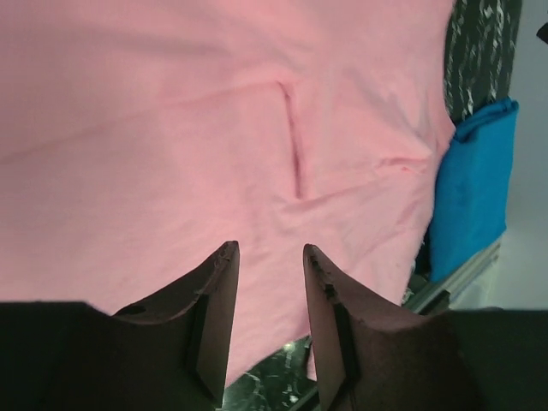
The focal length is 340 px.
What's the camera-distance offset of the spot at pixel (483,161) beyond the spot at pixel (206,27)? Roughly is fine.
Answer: 25cm
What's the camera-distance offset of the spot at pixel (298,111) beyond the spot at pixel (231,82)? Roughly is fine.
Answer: 4cm
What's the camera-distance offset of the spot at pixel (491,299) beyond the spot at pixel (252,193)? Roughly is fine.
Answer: 49cm
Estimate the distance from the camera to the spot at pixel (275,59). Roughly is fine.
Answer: 24cm
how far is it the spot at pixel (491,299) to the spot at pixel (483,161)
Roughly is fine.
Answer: 45cm
